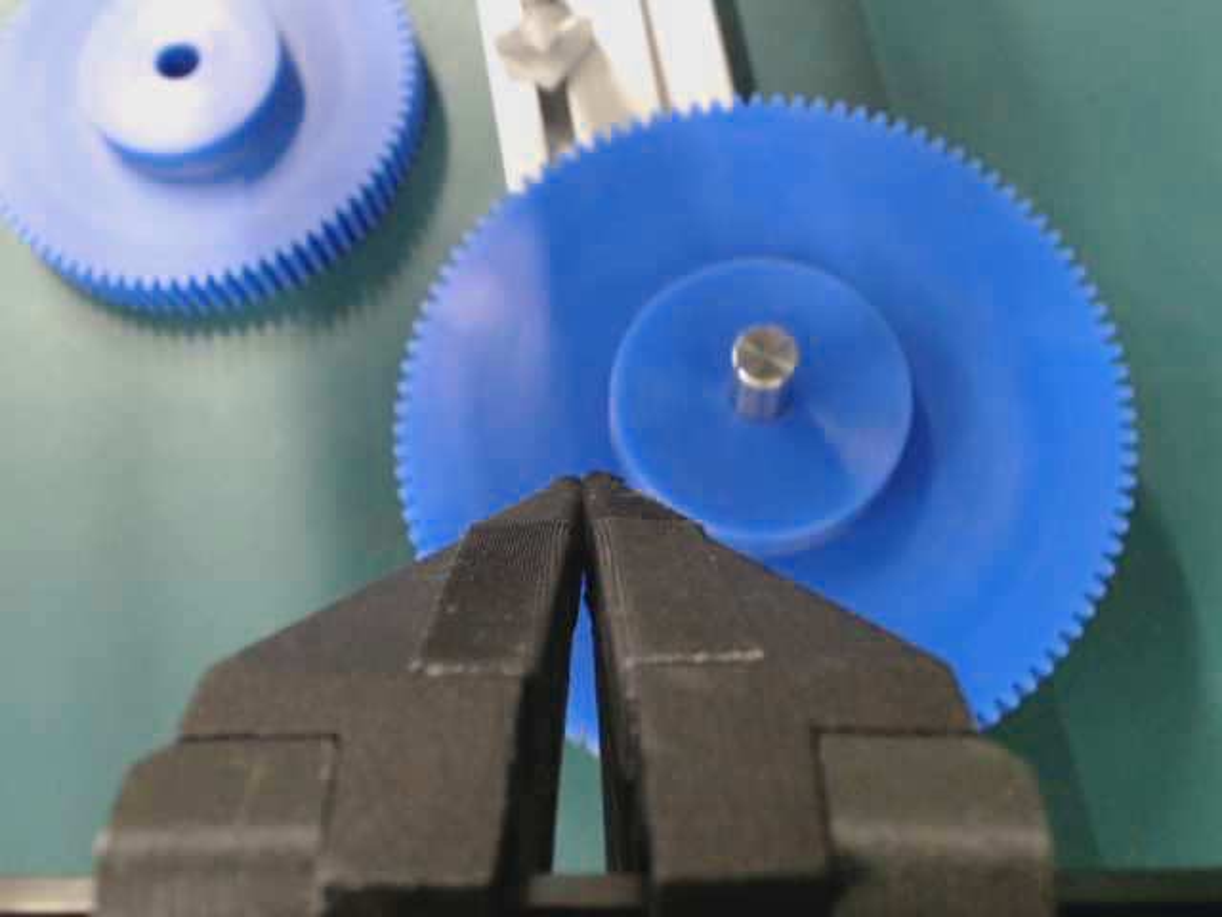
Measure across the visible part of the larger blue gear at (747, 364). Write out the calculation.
Physical span ≈ 14.7 cm
Endpoints: (444, 271), (1134, 483)
Apparent span = sqrt((1134 - 444)^2 + (483 - 271)^2) = 722 px
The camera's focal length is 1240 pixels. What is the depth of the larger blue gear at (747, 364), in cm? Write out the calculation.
Depth = focal length * physical span / apparent span = 1240 * 14.7 / 722 = 25.2 cm
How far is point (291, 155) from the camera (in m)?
0.322
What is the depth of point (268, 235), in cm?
31.6
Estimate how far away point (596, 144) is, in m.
0.274
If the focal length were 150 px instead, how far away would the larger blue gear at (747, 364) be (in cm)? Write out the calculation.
Depth = focal length * physical span / apparent span = 150 * 14.7 / 722 = 3.1 cm
